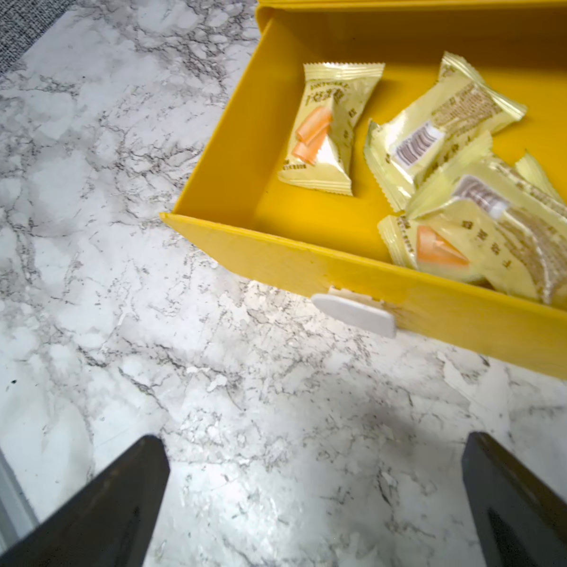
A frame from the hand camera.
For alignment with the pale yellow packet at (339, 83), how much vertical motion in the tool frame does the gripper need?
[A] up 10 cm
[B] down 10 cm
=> A
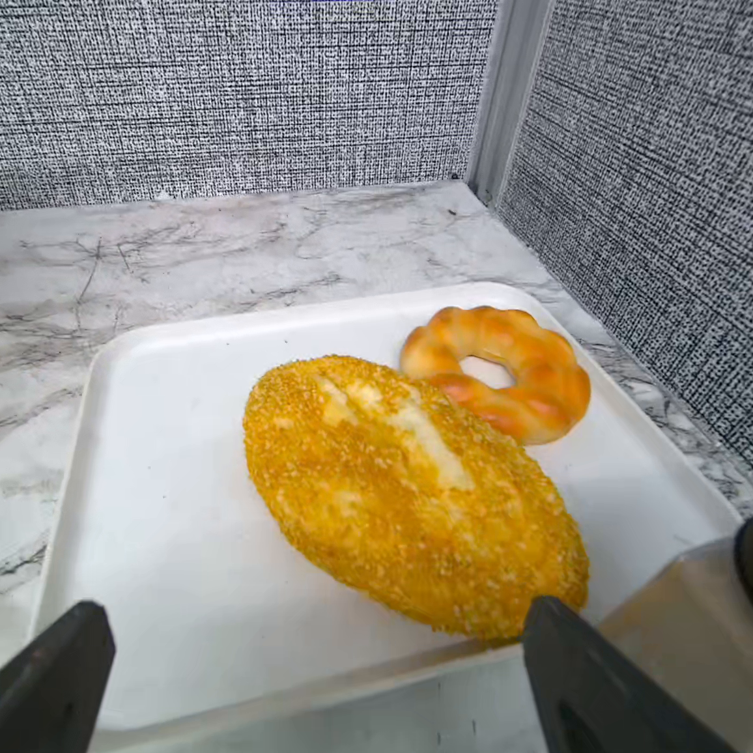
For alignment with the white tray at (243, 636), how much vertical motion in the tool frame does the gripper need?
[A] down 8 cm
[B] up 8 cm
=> A
